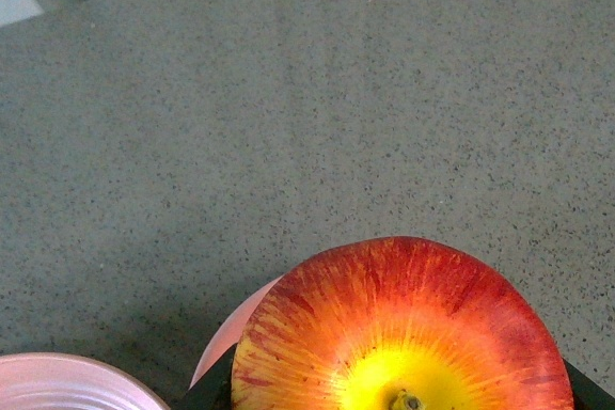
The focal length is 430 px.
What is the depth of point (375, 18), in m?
0.375
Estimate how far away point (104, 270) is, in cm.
25.8
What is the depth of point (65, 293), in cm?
25.1
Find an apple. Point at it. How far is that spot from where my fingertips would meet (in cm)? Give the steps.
Where the fingertips would meet: pixel (378, 350), depth ~ 10.2 cm
Apple: pixel (401, 381), depth ~ 7.6 cm
Ahead = object depth - fingertip depth = 7.6 - 10.2 = -2.6 cm
Right of the fingertips ~ 0.2 cm
Down from the fingertips ~ 0.0 cm
Distance = sqrt(ahead**2 + right**2 + down**2) = sqrt((-2.6)**2 + 0.2**2 + 0.0**2) = 2.6 cm
